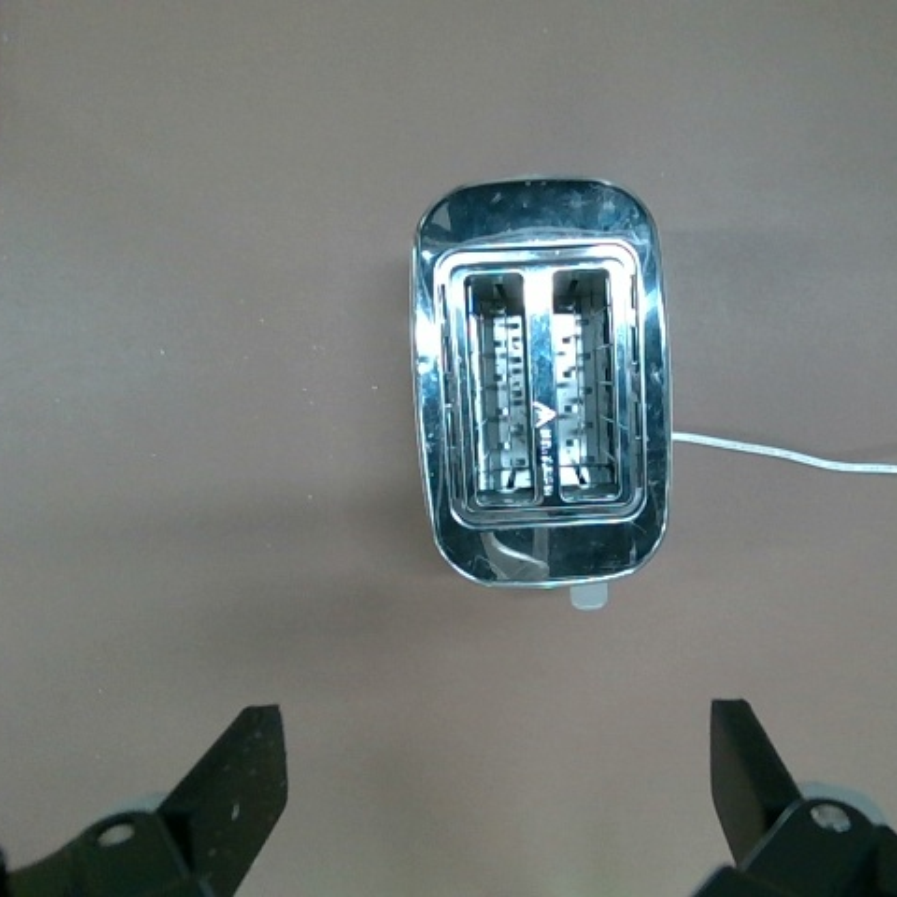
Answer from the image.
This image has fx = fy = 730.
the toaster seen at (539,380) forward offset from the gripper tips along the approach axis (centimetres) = 28.0
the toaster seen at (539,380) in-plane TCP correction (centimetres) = right 0.9 and up 7.0
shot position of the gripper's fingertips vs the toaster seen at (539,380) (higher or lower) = lower
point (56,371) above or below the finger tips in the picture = above
